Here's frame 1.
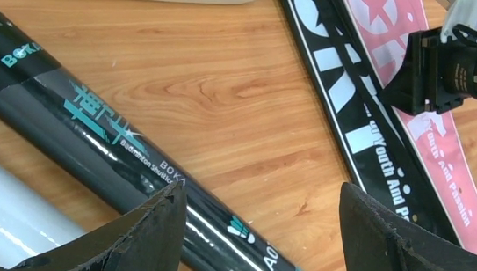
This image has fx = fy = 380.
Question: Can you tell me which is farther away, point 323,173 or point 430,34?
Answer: point 323,173

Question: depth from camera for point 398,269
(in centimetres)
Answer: 8.0

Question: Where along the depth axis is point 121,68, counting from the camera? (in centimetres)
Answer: 39.9

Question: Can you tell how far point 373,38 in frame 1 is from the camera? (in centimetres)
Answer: 54.0

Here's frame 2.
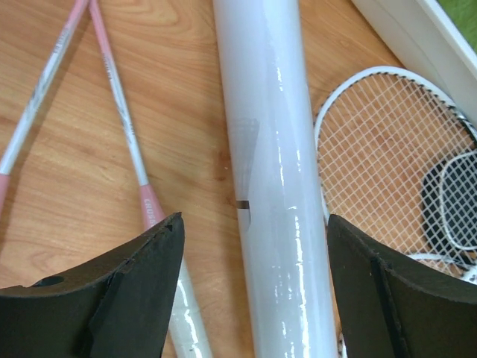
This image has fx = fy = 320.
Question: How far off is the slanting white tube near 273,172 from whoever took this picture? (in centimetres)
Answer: 21.8

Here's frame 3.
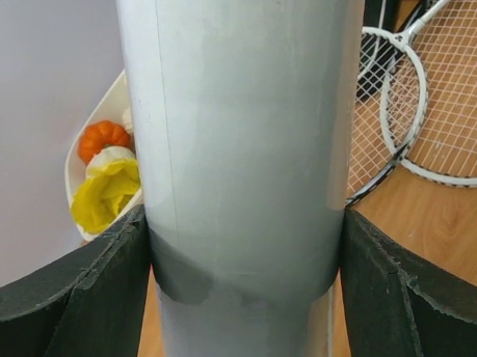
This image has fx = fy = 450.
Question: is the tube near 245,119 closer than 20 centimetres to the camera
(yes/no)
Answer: yes

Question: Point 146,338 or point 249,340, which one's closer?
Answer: point 249,340

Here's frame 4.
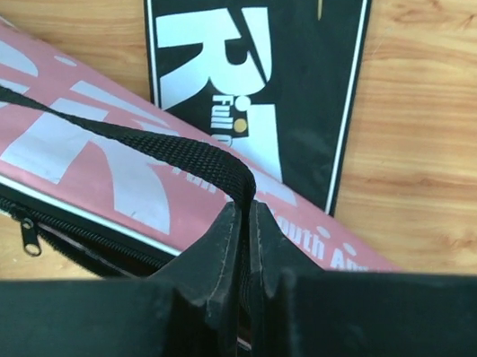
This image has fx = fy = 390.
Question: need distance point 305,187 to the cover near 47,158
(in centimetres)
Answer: 21.9

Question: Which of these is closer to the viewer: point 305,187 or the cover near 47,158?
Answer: cover near 47,158

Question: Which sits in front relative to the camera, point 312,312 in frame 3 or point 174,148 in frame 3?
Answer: point 174,148 in frame 3

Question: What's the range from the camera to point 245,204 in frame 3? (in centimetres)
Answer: 10.6

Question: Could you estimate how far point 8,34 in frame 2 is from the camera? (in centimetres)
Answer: 23.0

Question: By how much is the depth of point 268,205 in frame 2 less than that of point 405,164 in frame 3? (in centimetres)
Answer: 15.4

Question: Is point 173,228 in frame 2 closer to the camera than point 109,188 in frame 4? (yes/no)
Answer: yes

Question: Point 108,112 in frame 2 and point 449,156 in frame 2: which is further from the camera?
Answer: point 449,156 in frame 2

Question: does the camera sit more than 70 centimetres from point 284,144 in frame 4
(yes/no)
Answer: no

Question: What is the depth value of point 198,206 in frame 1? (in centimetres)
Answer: 33.0

